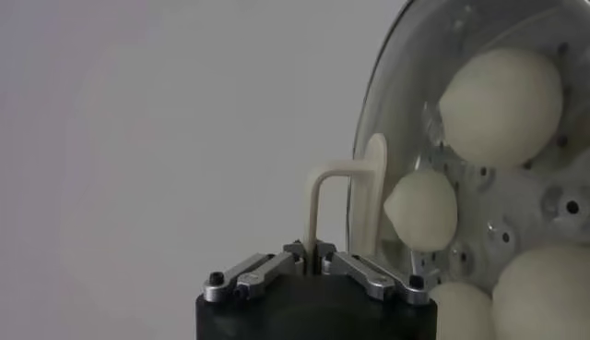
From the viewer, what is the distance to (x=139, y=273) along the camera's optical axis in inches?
20.15

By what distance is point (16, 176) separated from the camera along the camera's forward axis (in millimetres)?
465

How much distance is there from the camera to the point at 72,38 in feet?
1.411

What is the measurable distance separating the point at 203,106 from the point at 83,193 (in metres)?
0.237

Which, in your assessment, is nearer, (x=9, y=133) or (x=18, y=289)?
(x=9, y=133)

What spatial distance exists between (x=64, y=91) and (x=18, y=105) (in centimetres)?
7.2

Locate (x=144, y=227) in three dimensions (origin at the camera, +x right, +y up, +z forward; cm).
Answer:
(-24.7, -9.1, 49.0)

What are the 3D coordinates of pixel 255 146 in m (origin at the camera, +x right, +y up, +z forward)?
(-0.064, 0.039, 0.477)

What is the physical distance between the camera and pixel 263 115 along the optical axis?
1.539 feet

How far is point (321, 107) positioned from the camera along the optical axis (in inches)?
18.76

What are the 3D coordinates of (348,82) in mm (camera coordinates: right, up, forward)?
(81, 138, 474)

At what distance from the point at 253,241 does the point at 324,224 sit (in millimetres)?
128

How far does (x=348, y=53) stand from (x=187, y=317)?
0.525 m

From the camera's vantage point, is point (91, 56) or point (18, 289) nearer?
point (91, 56)

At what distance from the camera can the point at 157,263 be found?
0.509m

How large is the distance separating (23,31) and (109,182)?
23.8 centimetres

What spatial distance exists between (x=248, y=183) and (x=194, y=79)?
0.576 feet

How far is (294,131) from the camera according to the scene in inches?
18.87

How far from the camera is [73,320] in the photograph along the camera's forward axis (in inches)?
20.47

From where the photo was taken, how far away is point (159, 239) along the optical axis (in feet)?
1.631
